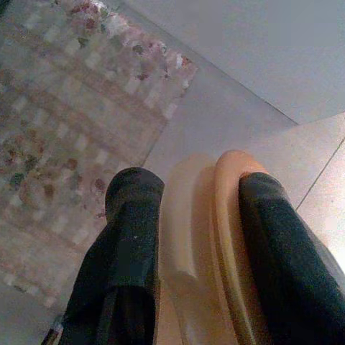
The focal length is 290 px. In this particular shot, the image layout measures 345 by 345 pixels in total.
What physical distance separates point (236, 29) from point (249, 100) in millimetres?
222

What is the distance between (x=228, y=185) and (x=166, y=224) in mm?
20

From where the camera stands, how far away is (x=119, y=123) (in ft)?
2.18

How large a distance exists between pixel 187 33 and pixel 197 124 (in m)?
0.19

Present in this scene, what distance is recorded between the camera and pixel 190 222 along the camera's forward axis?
6.7 cm

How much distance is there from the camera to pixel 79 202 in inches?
26.27

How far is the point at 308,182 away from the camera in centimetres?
68.0

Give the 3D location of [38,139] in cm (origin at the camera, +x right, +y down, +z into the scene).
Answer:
(-30.1, -7.5, 66.0)

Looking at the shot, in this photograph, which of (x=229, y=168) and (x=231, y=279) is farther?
(x=229, y=168)

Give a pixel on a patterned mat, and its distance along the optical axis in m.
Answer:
(39, 129), 0.659 m

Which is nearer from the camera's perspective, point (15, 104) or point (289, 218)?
point (289, 218)

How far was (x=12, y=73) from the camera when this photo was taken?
0.65m

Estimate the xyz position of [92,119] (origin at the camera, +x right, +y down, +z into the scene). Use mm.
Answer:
(-180, -121, 661)

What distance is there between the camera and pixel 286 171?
678 mm

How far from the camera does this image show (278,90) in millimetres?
578

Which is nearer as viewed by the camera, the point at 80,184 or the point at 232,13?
the point at 232,13

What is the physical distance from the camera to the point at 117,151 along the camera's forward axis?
2.184 feet

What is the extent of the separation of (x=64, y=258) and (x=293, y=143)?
0.59 m
